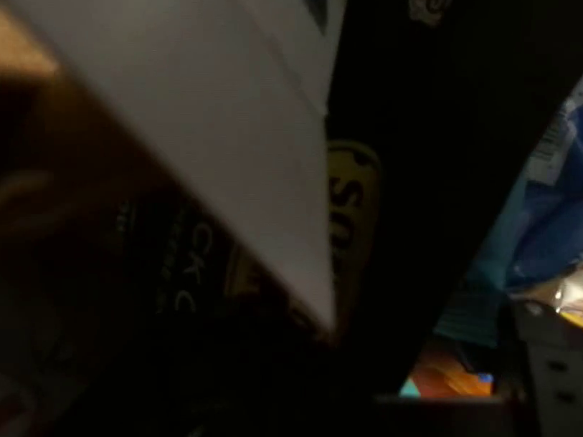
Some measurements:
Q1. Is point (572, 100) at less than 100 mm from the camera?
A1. No

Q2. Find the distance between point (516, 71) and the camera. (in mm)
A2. 113 mm

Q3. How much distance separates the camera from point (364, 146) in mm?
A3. 152 mm

